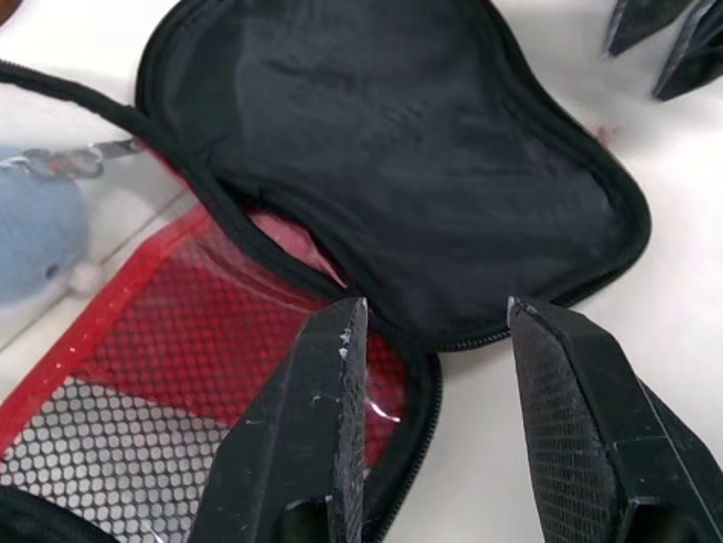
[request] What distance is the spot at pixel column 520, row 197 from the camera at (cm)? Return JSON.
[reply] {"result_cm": 22.7}
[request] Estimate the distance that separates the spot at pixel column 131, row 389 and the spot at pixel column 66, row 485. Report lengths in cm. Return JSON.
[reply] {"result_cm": 3.5}
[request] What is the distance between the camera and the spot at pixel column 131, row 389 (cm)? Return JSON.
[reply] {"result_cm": 20.4}
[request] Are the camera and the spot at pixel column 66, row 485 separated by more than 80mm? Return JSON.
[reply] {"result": true}
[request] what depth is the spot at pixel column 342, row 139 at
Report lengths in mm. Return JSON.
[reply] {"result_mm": 258}
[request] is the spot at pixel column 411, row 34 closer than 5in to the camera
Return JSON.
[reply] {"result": false}
